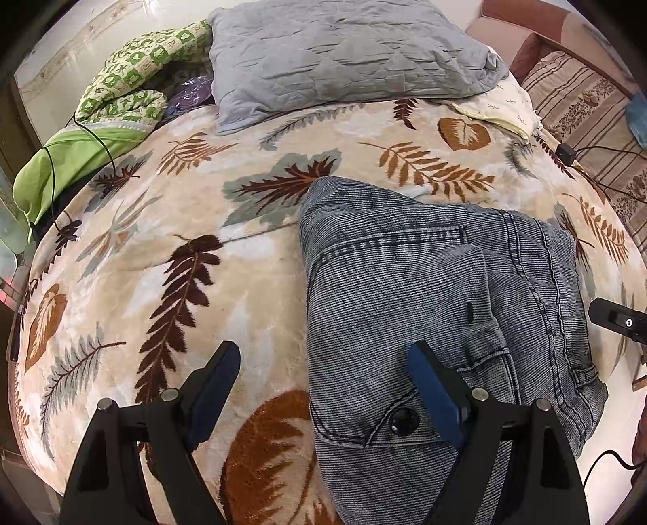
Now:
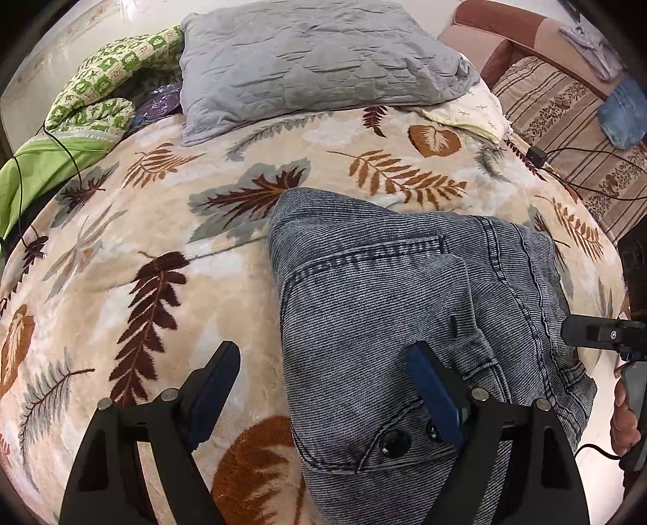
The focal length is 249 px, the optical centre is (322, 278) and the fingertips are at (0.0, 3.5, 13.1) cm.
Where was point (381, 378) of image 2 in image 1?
[396, 357]
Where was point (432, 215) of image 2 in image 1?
[455, 206]
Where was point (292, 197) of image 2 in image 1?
[323, 185]
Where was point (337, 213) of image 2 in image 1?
[364, 201]
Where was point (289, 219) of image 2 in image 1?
[319, 206]
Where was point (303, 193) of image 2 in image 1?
[332, 182]
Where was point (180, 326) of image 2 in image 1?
[212, 303]
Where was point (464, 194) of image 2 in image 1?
[490, 188]
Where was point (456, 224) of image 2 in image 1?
[477, 216]
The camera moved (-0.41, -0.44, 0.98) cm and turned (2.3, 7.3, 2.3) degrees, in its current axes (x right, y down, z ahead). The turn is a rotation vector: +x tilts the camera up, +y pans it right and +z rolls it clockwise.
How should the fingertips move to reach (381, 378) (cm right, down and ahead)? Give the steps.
Match in image 1: (396, 357)
Lens distortion: too large to triangulate
Estimated depth ≈ 10.3 cm
Right of the camera ≈ 2.6 cm
Down from the camera ≈ 4.5 cm
From the fingertips = (right, down, depth) − fingertips = (2.6, 4.5, 10.3) − (0.0, 3.5, 13.1) = (2.6, 1.0, -2.8) cm
Between the fingers? maybe
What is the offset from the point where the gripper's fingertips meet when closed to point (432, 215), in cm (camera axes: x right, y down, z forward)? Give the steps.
Match in image 1: (455, 206)
Lens distortion: too large to triangulate
Estimated depth ≈ 14.0 cm
Right of the camera ≈ 6.8 cm
Down from the camera ≈ -3.9 cm
From the fingertips = (right, down, depth) − fingertips = (6.8, -3.9, 14.0) − (0.0, 3.5, 13.1) = (6.8, -7.4, 0.9) cm
Between the fingers? no
